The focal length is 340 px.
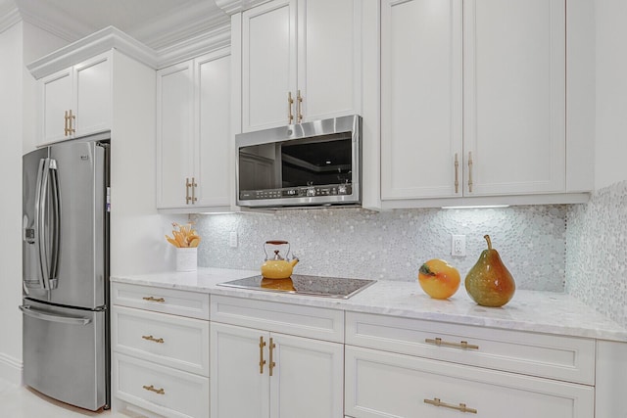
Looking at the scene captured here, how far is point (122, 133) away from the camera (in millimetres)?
2309

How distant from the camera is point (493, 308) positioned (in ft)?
4.52

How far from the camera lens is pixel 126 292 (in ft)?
7.20

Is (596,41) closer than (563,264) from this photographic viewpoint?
Yes

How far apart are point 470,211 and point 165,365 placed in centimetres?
195

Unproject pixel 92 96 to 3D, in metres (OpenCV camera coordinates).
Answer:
(-1.52, -0.77, 2.37)

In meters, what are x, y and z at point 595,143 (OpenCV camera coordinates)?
(1.12, -0.26, 1.38)

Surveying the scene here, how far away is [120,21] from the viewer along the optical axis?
112 inches

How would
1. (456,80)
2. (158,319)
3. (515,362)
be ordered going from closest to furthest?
(515,362), (456,80), (158,319)

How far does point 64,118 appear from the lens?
2531mm

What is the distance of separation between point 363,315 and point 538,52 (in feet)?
4.41

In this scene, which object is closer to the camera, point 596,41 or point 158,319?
point 596,41

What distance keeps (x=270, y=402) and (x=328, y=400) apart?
320 mm

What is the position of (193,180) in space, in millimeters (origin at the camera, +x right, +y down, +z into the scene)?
(-833, -197, 2393)

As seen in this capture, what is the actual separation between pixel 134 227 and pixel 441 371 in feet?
6.85

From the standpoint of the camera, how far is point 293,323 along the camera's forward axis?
1.63 metres

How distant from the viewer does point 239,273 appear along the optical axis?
245cm

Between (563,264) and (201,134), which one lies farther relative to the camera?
(201,134)

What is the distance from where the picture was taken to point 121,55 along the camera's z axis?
2322 mm

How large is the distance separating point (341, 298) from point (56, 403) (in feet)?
7.36

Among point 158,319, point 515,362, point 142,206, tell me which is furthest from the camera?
point 142,206

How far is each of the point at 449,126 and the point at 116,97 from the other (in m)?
2.08

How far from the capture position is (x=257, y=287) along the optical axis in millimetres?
1827
